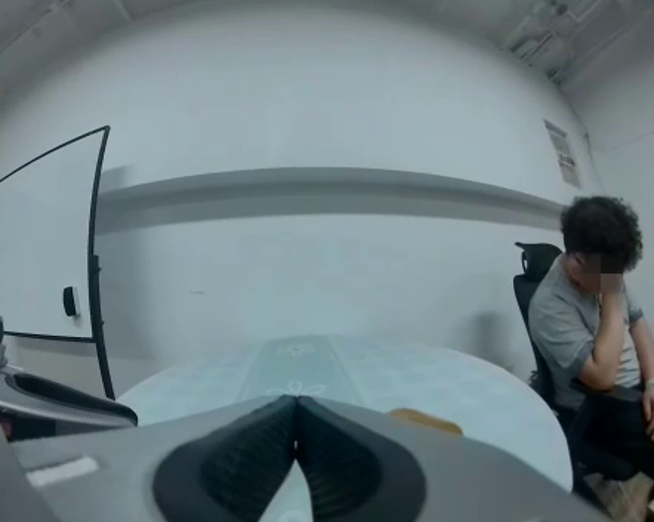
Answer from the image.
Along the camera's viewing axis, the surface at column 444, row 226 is 1.204 metres out.
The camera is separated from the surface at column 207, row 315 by 0.935 metres.
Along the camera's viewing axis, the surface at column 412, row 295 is 1.124 metres out.
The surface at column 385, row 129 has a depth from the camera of 1.025 metres.
